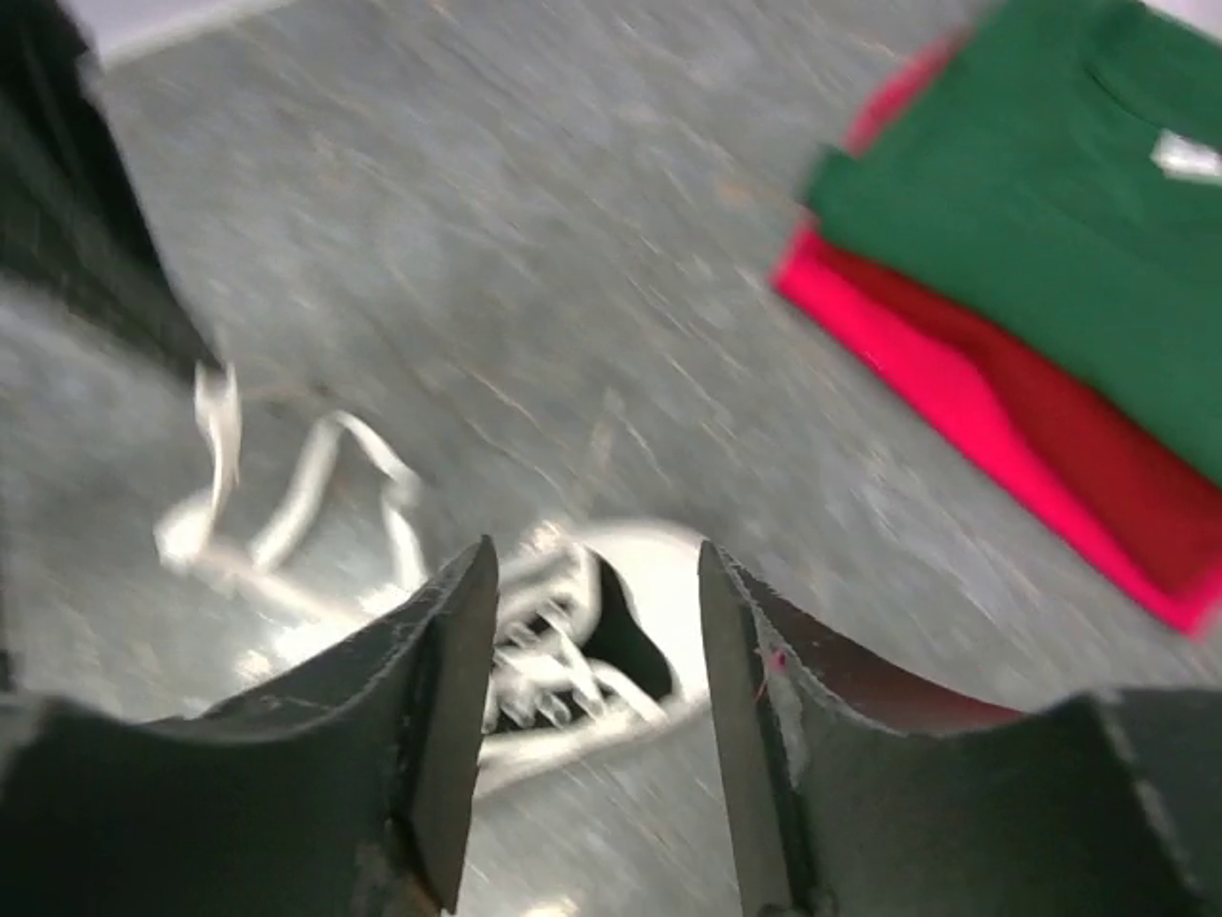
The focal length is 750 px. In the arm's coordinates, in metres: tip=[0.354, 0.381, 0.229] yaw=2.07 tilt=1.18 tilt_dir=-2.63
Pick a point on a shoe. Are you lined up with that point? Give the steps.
Shoe: pixel (600, 650)
Going straight down, the gripper lands at: (616, 638)
Error right in the image ≈ -0.006 m
Error up in the image ≈ -0.005 m
Image right, in the arm's axes = (cos(yaw), sin(yaw)) = (cos(2.07), sin(2.07)) = (-0.479, 0.878)
Image up, in the arm's axes = (-sin(yaw), cos(yaw)) = (-0.878, -0.479)
Move = error right × image right + error up × image up = -0.006 × (-0.479, 0.878) + (-0.005) × (-0.878, -0.479) = (0.007, -0.003) m
Target = tip + move = (0.354, 0.381) + (0.007, -0.003) = (0.361, 0.378) m
Length of the move = √(0.007² + (-0.003)²) = 0.008 m
Lined up (within 0.02 m)? 0.008 < 0.02, so yes
